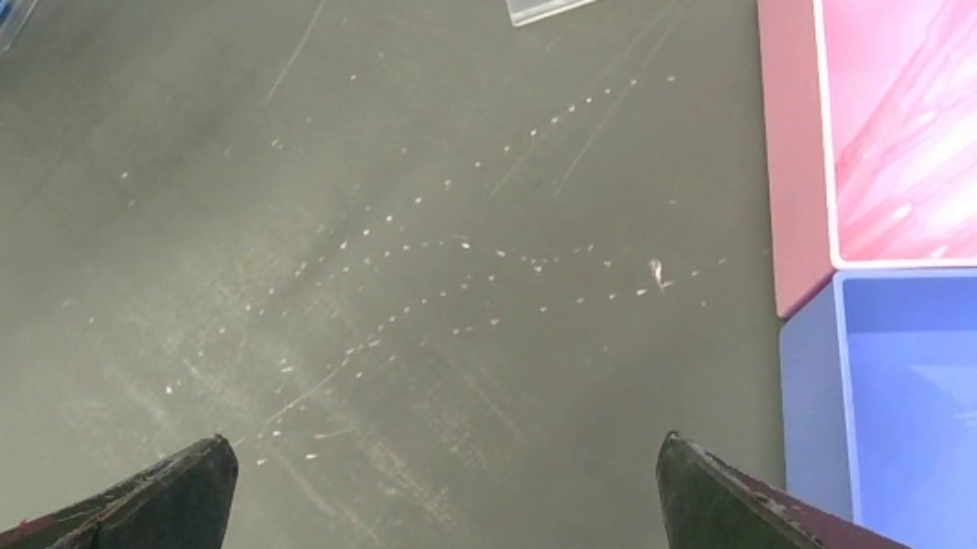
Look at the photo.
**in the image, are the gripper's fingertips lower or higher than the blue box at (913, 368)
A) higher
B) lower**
B

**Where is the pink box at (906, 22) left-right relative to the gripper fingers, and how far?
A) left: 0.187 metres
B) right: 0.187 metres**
B

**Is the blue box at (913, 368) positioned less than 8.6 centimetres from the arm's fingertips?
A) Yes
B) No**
B

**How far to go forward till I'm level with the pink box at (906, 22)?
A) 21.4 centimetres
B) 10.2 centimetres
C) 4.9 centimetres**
A

